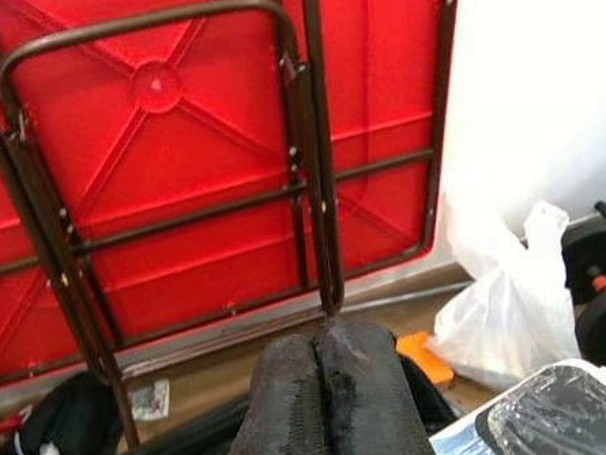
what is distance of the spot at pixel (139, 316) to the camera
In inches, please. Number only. 36.0
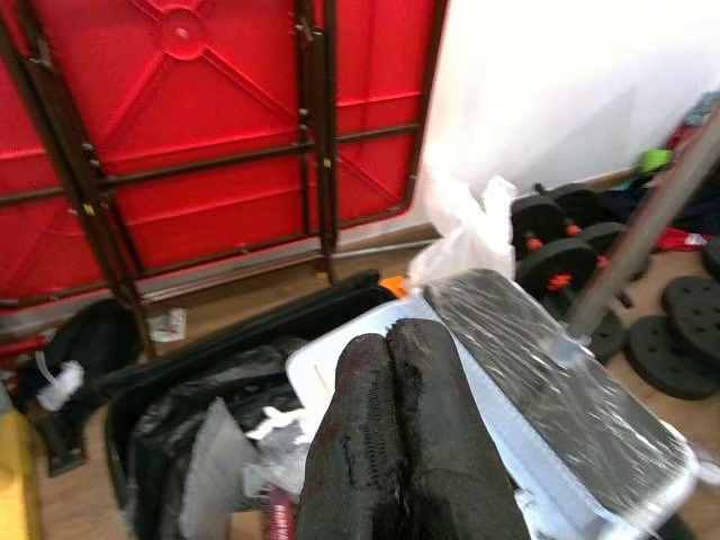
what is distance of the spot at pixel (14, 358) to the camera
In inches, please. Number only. 36.3
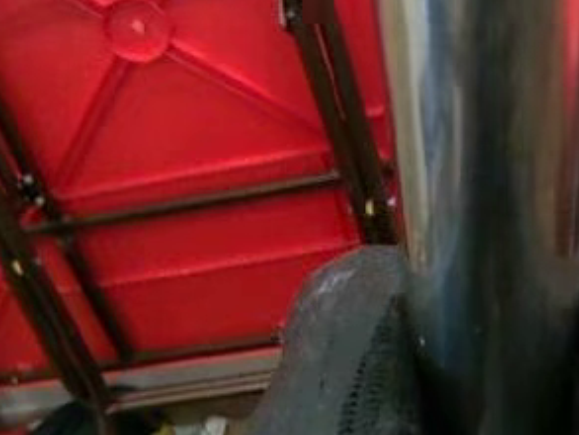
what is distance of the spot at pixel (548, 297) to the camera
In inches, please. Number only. 2.7
